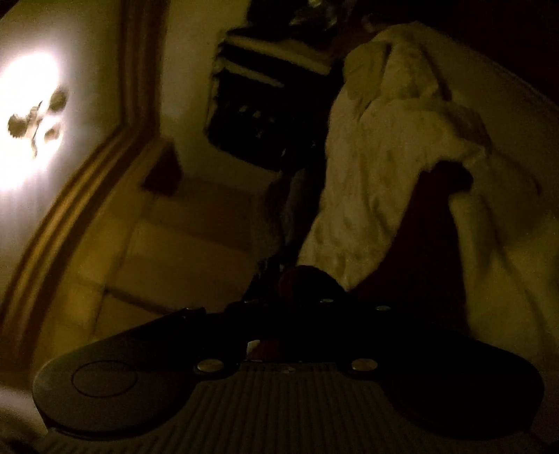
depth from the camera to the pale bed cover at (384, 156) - 0.505 m
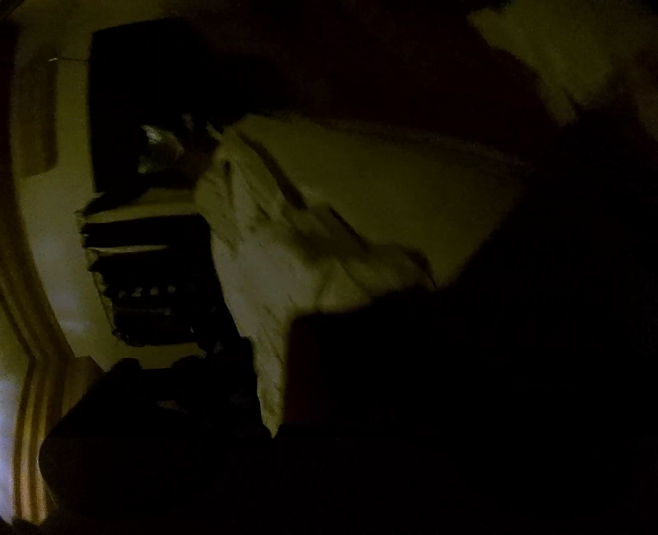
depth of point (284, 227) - 0.488 m
